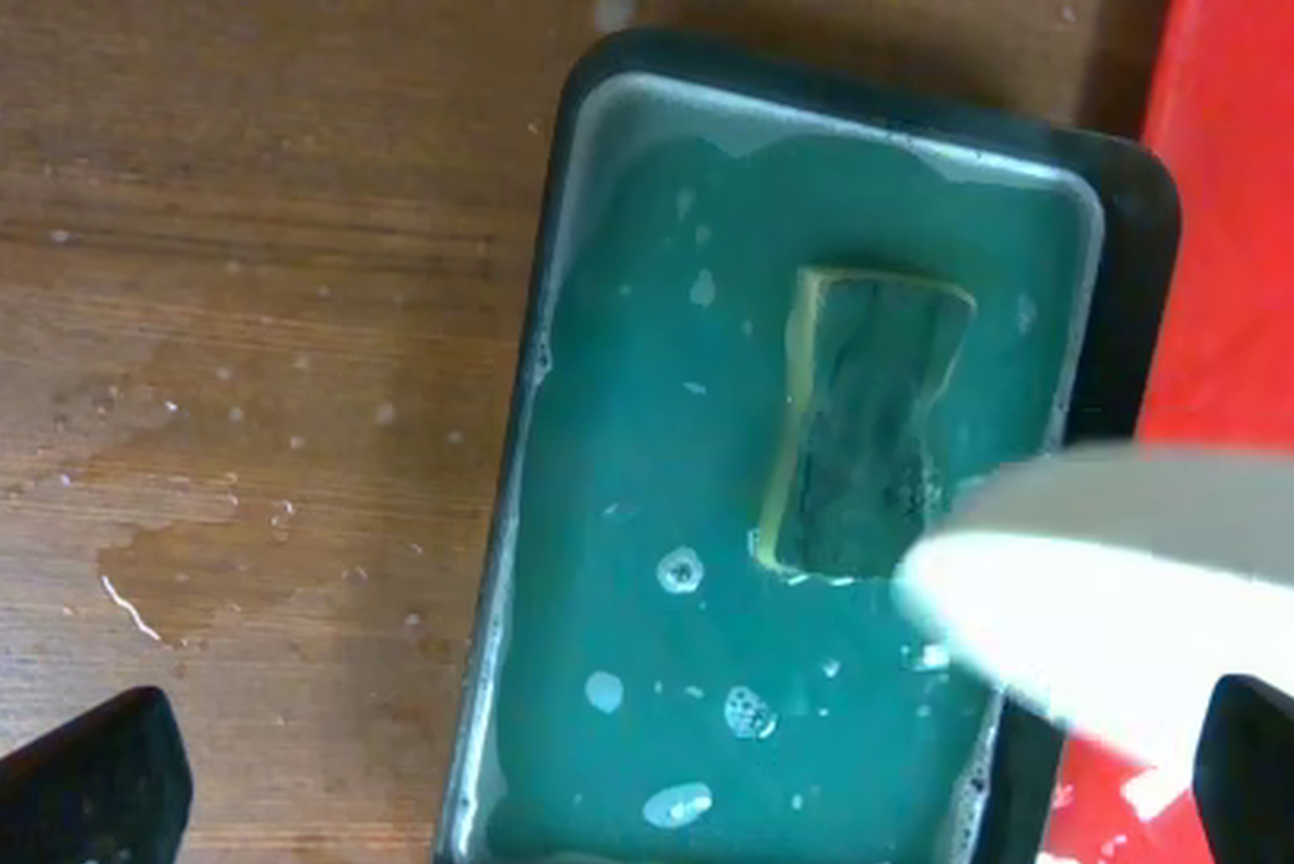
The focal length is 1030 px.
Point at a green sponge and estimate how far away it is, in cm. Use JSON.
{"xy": [862, 422], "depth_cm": 31.6}
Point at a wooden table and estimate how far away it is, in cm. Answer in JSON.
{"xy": [96, 406], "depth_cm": 29.6}
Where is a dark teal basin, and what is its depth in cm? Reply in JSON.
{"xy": [555, 438], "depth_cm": 31.4}
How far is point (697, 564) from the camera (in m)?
0.327
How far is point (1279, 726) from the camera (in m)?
0.084
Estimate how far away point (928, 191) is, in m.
0.326
